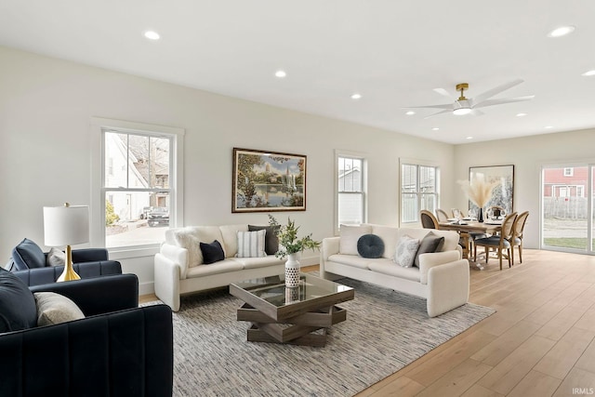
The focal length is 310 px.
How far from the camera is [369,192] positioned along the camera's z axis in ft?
22.6

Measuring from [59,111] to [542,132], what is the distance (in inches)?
366

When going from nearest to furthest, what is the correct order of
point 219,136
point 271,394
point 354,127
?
point 271,394 < point 219,136 < point 354,127

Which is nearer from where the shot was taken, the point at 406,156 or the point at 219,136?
the point at 219,136

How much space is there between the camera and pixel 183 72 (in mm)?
3906

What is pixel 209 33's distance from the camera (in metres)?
2.94

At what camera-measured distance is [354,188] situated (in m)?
6.73

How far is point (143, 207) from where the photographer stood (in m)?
4.23

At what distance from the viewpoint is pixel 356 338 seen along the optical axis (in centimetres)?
288

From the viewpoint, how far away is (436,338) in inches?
115

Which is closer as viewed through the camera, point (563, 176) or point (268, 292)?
point (268, 292)

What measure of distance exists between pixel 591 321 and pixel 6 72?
6.68 meters

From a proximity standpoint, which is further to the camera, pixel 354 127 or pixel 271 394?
pixel 354 127

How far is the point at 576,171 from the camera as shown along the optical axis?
7.21 m

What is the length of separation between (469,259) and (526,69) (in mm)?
3909

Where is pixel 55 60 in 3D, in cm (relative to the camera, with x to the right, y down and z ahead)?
(-272, -155, 353)

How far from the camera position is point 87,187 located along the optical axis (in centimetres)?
373

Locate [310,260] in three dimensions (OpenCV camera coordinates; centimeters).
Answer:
(25, 117, 590)

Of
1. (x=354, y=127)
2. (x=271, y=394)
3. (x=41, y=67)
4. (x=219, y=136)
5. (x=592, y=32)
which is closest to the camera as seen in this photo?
(x=271, y=394)

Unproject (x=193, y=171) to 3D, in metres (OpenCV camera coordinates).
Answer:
(-1.49, -0.39, 4.51)

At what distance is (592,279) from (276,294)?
529cm

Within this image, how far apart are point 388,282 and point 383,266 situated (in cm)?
20

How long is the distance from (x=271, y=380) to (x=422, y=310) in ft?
7.11
